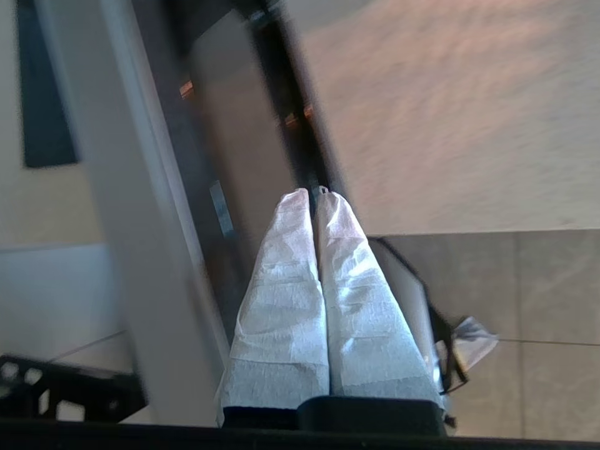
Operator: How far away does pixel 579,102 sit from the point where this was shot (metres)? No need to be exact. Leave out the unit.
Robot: 0.33
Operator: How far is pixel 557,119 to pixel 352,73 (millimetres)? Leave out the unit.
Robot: 171
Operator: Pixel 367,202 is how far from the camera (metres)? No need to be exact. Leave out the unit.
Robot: 0.37
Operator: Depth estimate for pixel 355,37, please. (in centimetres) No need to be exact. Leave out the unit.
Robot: 37
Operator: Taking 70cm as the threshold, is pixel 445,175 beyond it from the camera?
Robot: No.
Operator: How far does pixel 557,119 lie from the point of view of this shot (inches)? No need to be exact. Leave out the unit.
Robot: 13
